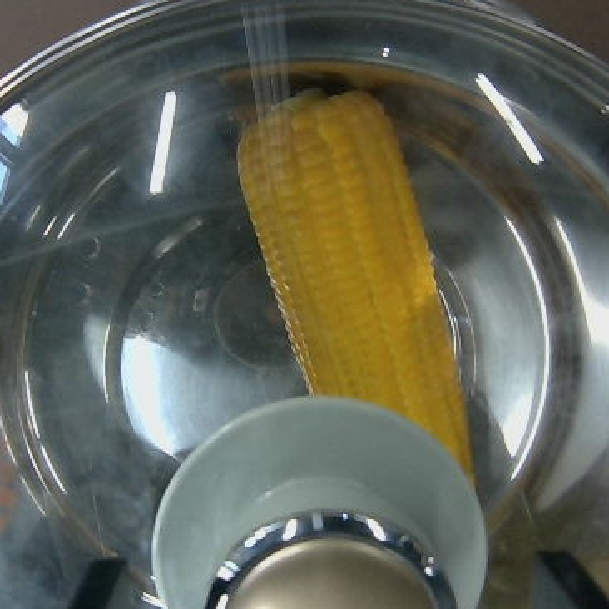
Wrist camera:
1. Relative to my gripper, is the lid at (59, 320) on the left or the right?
Pretty sure it's left.
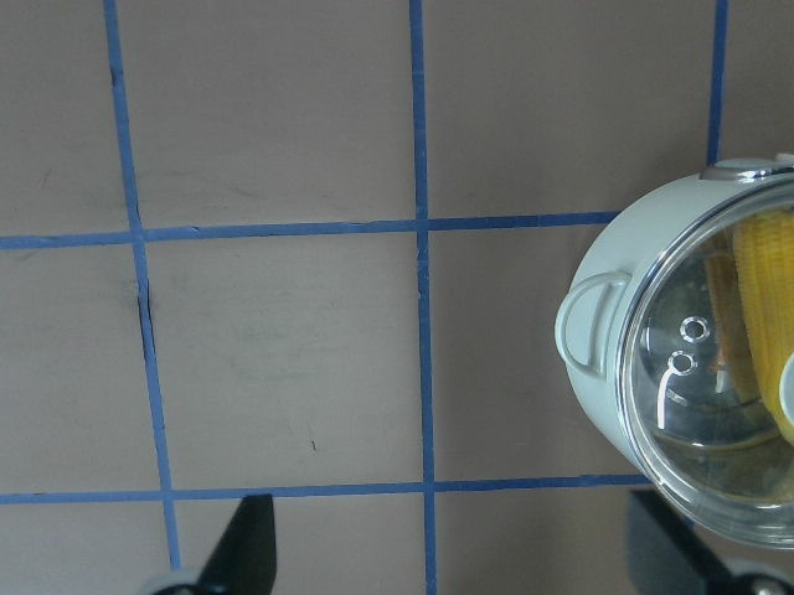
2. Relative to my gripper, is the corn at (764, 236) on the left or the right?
Pretty sure it's right.
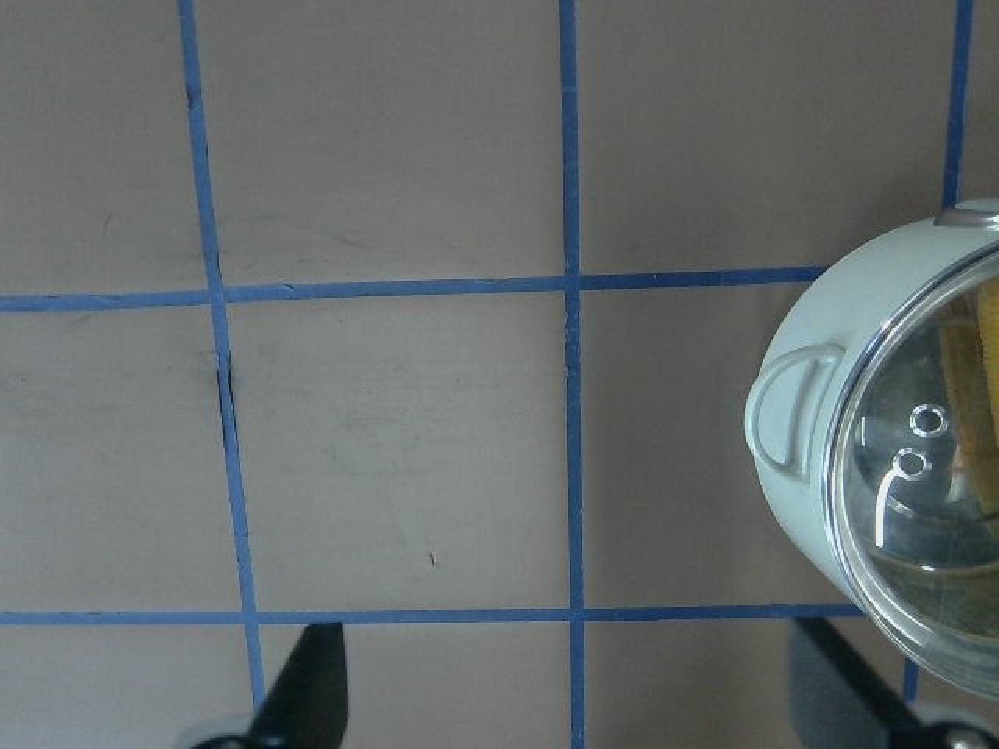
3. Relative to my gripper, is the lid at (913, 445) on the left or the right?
Pretty sure it's right.
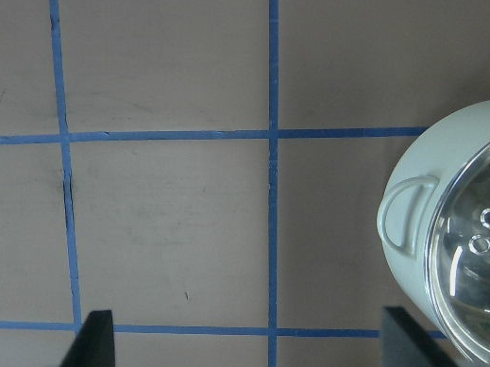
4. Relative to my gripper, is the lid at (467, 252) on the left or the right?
Pretty sure it's right.
